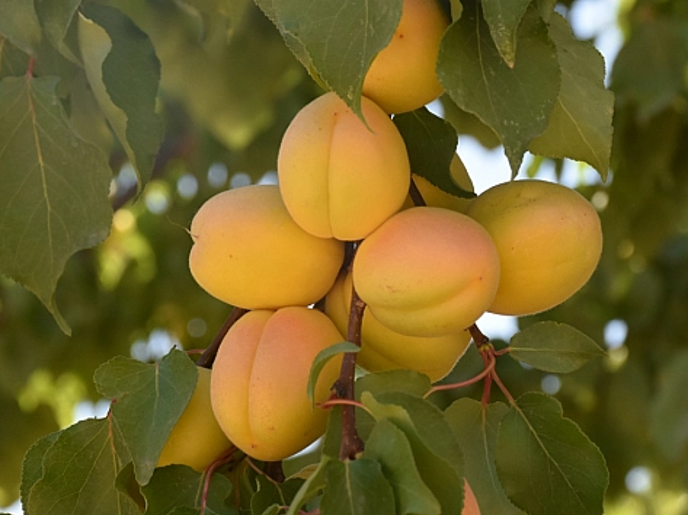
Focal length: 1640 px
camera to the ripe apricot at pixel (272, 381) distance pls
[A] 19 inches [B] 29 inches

[A] 19 inches

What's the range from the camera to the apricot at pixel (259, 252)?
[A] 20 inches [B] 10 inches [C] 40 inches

[A] 20 inches

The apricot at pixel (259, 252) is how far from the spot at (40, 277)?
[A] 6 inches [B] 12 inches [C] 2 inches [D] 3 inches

[D] 3 inches

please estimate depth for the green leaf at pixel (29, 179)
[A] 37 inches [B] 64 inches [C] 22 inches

[C] 22 inches

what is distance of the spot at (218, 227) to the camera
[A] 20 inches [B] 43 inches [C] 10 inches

[A] 20 inches

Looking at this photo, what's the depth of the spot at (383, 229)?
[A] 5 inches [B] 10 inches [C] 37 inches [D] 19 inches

[D] 19 inches

